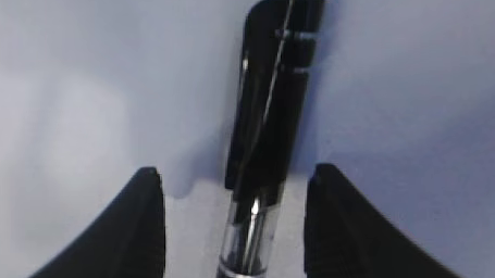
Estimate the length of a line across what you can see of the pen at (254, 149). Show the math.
Physical size ≈ 1.4 cm
Edges: (230, 144), (292, 157)
Apparent size = √((292 − 230)² + (157 − 144)²) = 63 px
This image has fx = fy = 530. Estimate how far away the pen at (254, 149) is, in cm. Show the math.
Depth = focal length × physical size / apparent size = 530 × 1.4 / 63 = 11.8 cm
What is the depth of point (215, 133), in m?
0.13
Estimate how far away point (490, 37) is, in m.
0.12
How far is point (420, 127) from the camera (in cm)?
12.3
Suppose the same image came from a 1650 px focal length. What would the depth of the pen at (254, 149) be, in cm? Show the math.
Depth = focal length × physical size / apparent size = 1650 × 1.4 / 63 = 36.7 cm
